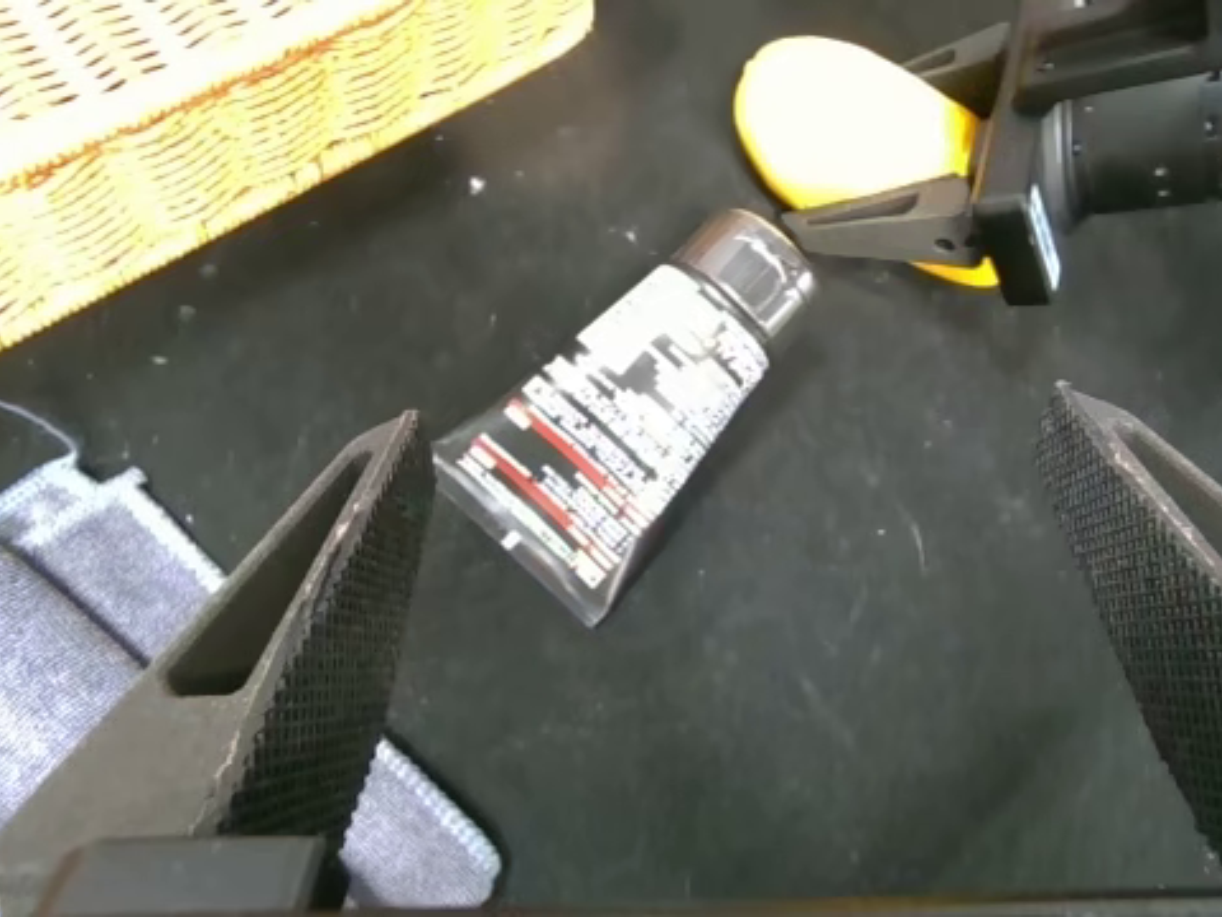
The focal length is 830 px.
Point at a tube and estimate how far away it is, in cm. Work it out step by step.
Position in the image: (563, 469)
Edges: (504, 549), (788, 239)
Size in the image = √((788 - 504)² + (549 - 239)²) = 420 px
Real size ≈ 13.2 cm
Distance from the camera = focal length · real size / size in the image = 830 · 13.2 / 420 = 26.1 cm
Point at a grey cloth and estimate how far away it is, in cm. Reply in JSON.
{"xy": [54, 584], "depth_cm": 21.8}
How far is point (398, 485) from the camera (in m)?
0.105
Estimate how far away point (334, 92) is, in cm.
25.2
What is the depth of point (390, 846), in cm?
21.6
